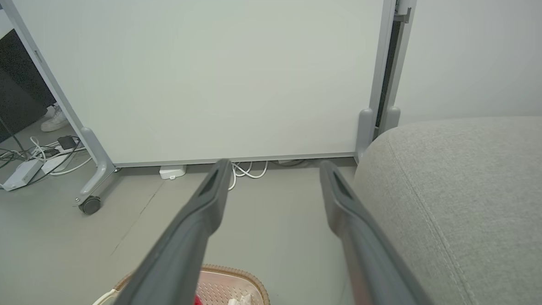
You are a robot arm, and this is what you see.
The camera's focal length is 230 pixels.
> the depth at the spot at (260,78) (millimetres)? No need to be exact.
641
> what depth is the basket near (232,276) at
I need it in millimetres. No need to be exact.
397
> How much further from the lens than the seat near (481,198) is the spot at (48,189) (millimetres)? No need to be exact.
687
